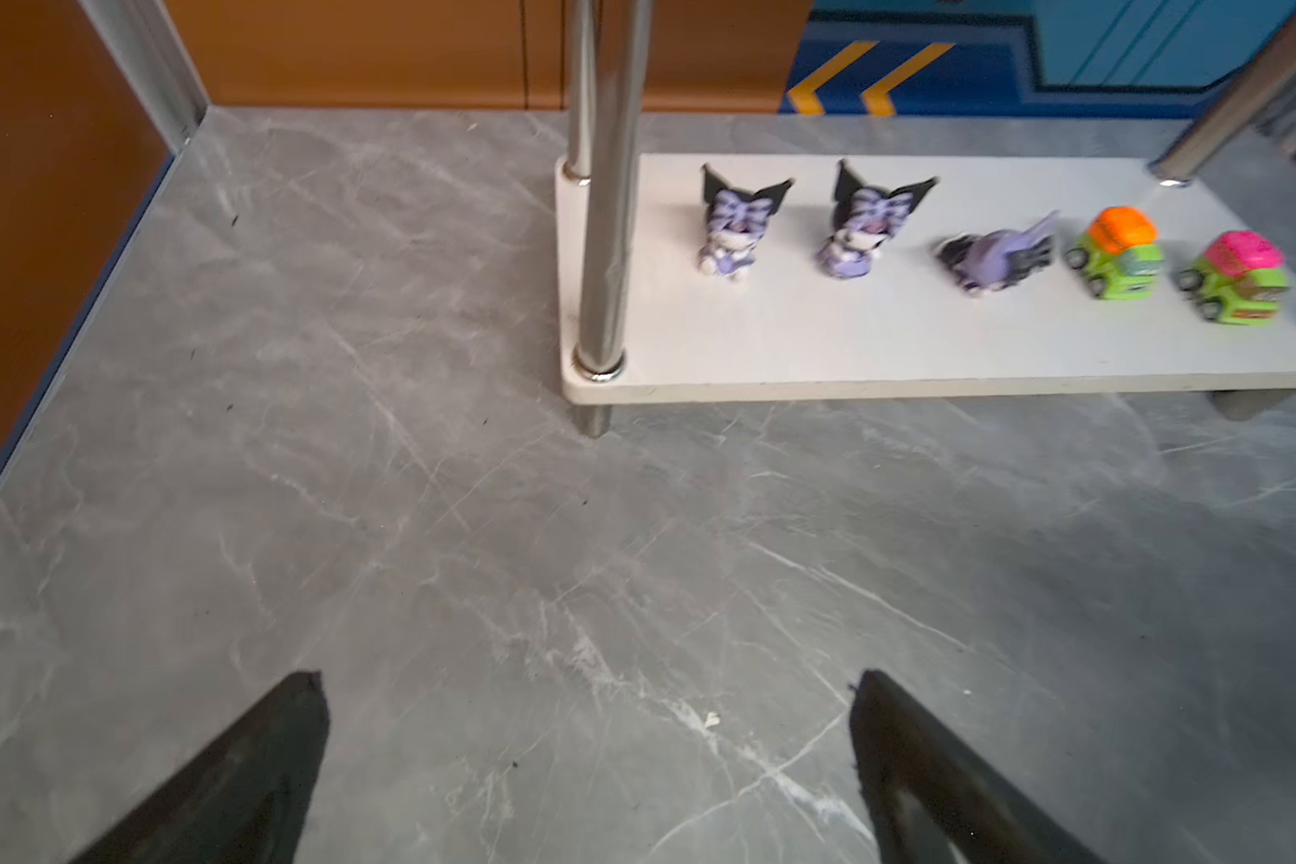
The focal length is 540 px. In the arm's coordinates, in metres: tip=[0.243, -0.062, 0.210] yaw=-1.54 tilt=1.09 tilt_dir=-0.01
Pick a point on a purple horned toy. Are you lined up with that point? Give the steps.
Purple horned toy: at (989, 261)
Spot straight below the gripper: (563, 768)
Offset right in the picture ~ 0.243 m
Offset up in the picture ~ 0.231 m
Picture right, in the arm's axes = (cos(yaw), sin(yaw)) = (cos(-1.54), sin(-1.54)) = (0.031, -1.000)
Picture up, in the arm's axes = (-sin(yaw), cos(yaw)) = (1.000, 0.031)
Move = offset right * picture right + offset up * picture up = 0.243 * (0.031, -1.000) + 0.231 * (1.000, 0.031) = (0.239, -0.236) m
Goal = tip + move = (0.243, -0.062) + (0.239, -0.236) = (0.482, -0.298) m
Length of the move = sqrt(0.239**2 + (-0.236)**2) = 0.336 m
Lined up (within 0.02 m)? 0.336 >= 0.02, so no
